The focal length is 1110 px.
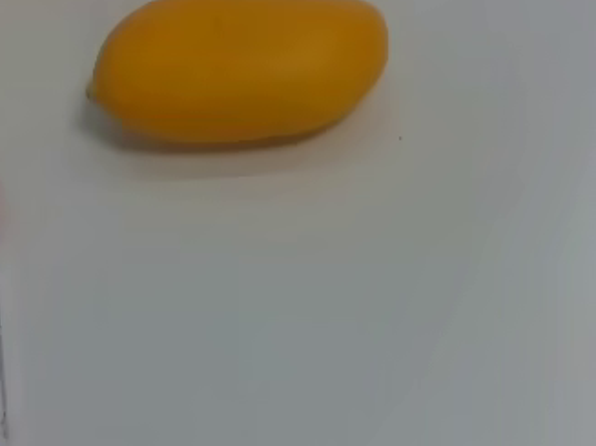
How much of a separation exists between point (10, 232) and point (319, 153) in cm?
13.2

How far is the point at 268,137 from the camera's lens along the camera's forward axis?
1.594ft

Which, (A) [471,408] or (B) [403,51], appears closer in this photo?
(A) [471,408]

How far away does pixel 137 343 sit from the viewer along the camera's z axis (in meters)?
0.428

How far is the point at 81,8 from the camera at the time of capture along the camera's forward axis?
539mm

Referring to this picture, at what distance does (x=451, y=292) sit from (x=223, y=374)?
0.311 ft

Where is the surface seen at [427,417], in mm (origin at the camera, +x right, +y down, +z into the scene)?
(47, 71, 403)

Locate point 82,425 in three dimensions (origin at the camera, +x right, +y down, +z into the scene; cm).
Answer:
(-7.8, 7.3, 40.8)

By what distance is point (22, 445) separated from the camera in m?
0.405

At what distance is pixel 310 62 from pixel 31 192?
5.11 inches

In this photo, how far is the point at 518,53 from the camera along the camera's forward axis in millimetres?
512

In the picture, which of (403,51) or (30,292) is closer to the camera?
(30,292)

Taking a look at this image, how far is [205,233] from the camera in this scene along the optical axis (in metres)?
0.458

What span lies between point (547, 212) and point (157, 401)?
0.176 metres

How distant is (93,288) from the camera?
44.4cm

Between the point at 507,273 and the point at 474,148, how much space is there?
0.219 feet

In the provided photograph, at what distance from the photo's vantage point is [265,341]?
426 mm

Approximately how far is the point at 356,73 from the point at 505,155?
0.246 ft

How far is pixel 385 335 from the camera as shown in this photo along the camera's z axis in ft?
1.392

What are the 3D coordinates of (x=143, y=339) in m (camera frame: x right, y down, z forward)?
(-0.059, 0.045, 0.429)
